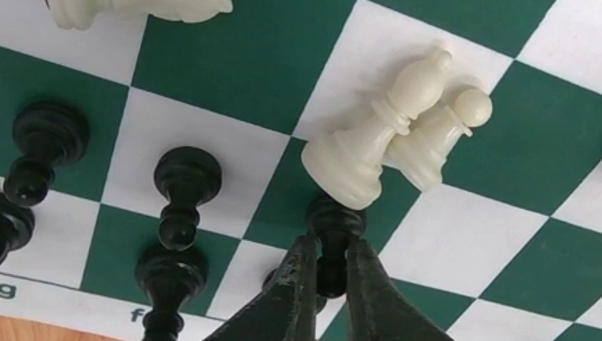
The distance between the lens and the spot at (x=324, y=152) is 0.13m.
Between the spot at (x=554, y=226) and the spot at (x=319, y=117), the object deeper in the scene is the spot at (x=554, y=226).
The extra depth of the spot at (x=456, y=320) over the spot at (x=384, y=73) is 0.06m.
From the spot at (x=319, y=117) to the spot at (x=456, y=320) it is 0.09m.
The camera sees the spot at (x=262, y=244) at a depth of 0.16m.
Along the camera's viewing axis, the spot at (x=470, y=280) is 0.17m out.
